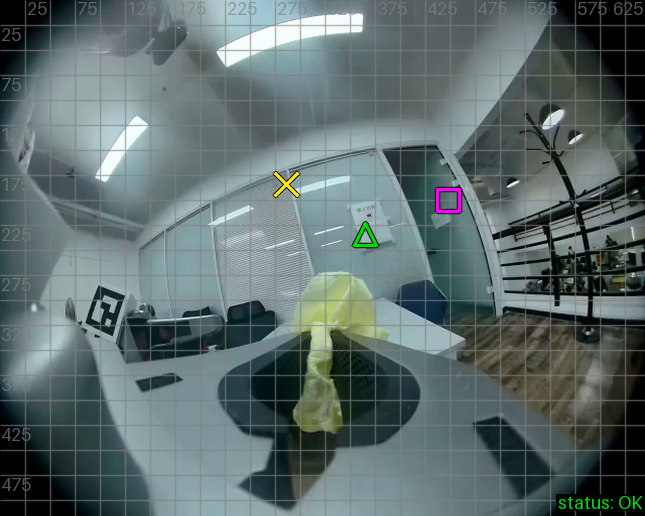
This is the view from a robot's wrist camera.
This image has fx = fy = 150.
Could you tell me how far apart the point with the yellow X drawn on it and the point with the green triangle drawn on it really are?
1.04 m
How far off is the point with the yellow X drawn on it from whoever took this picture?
1.64 m
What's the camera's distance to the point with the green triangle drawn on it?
1.44 m
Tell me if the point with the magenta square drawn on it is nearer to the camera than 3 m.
yes
